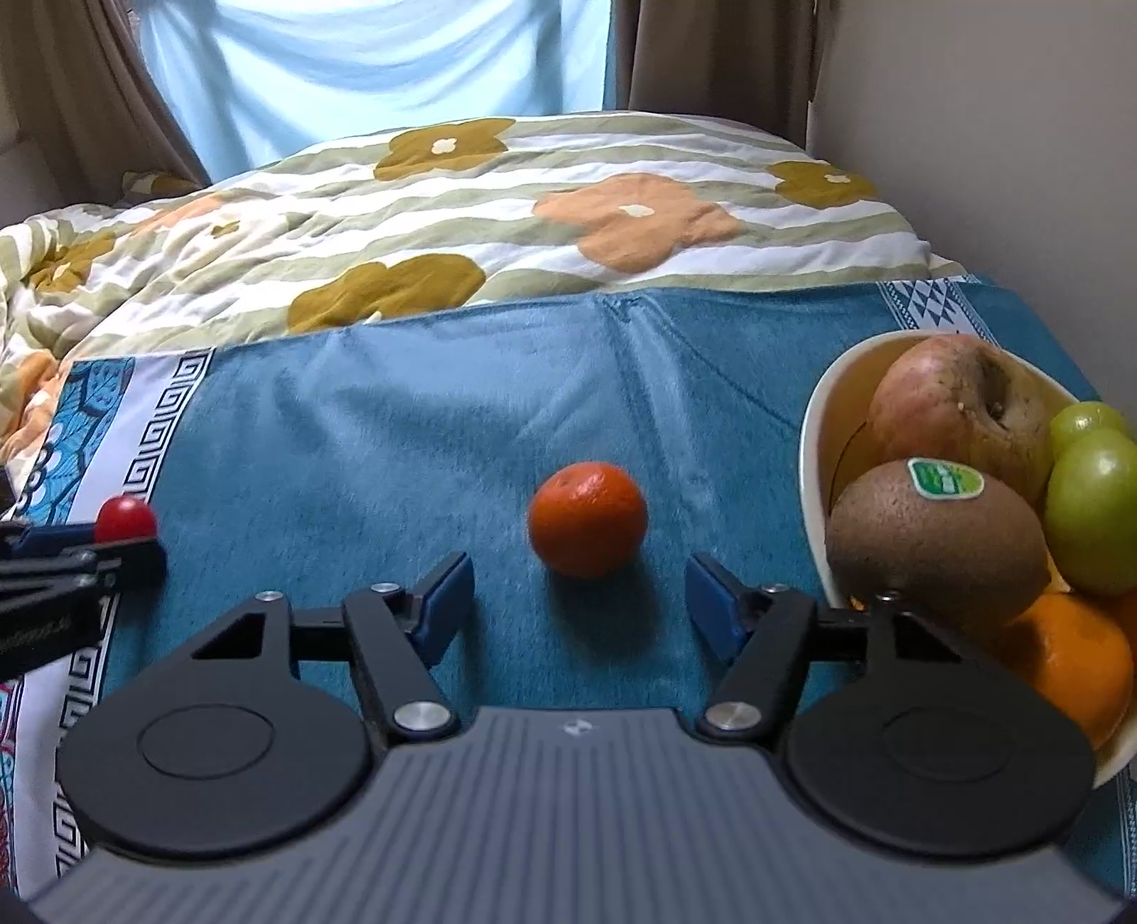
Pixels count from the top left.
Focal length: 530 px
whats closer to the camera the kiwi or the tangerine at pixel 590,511 The kiwi.
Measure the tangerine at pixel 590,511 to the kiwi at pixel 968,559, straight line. About 0.103 metres.
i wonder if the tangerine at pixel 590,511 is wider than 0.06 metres No.
